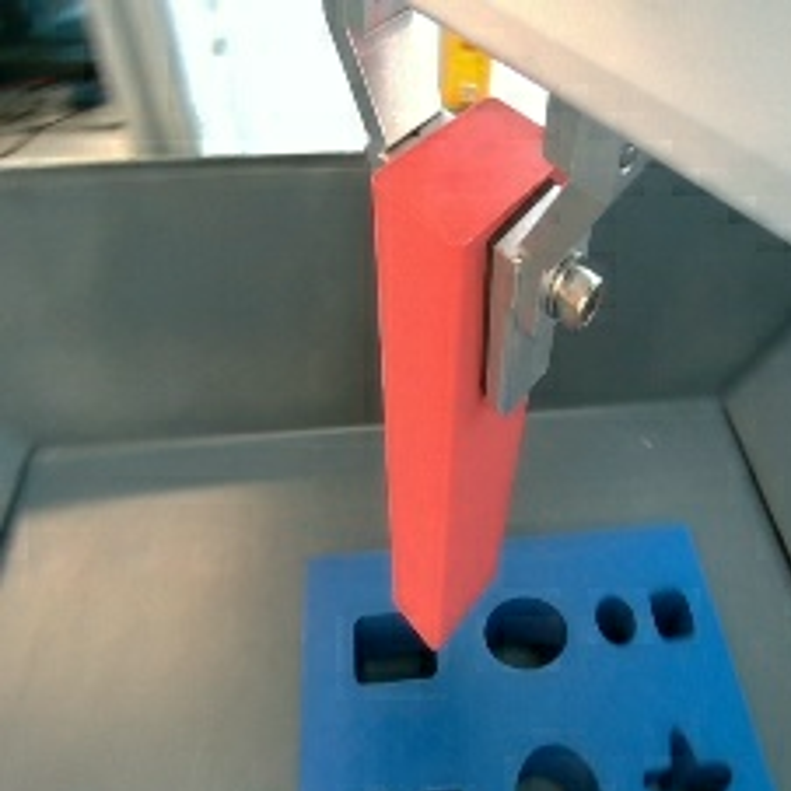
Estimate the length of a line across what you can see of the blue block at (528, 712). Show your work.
True span ≈ 22.6 cm
Edges: (302, 712), (747, 712)
Apparent span = 747 − 302 = 445 px
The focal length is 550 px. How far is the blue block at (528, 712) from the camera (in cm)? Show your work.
Distance from the camera = focal length × true span / apparent span = 550 × 22.6 / 445 = 27.9 cm
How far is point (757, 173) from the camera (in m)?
0.067
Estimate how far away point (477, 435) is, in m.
0.150
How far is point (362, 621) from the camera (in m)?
0.296
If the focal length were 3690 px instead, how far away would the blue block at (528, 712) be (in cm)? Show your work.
Distance from the camera = focal length × true span / apparent span = 3690 × 22.6 / 445 = 187.4 cm
